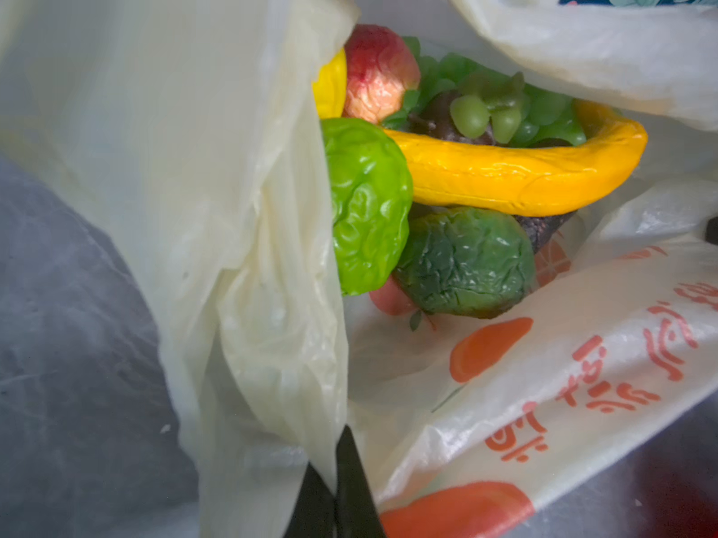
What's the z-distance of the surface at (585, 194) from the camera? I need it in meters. 0.158 meters.
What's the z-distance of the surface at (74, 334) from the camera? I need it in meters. 0.113 meters.
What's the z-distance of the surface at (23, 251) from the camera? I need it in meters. 0.113 meters.
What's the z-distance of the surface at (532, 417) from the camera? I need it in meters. 0.100 meters.
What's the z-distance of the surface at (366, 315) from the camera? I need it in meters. 0.148 meters.
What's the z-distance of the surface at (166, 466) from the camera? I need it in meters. 0.113 meters.
